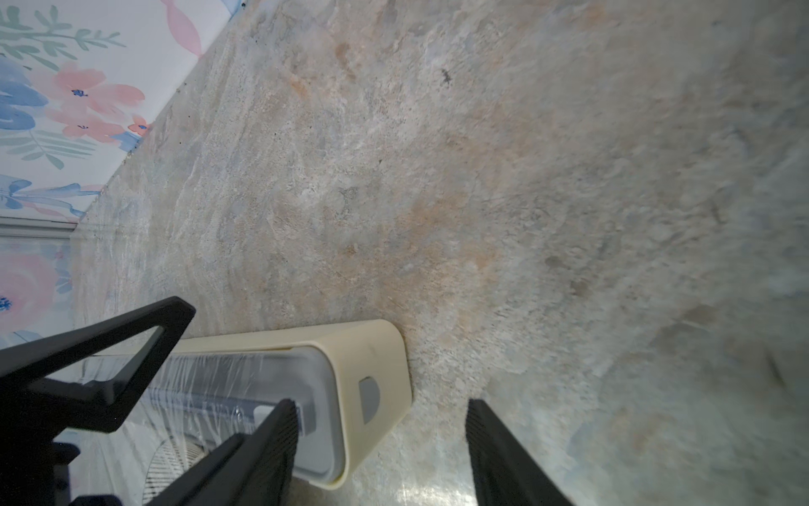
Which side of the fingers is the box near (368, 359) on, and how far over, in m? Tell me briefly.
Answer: 0.009 meters to the left.
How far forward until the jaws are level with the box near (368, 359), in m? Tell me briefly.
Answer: Roughly 0.031 meters.
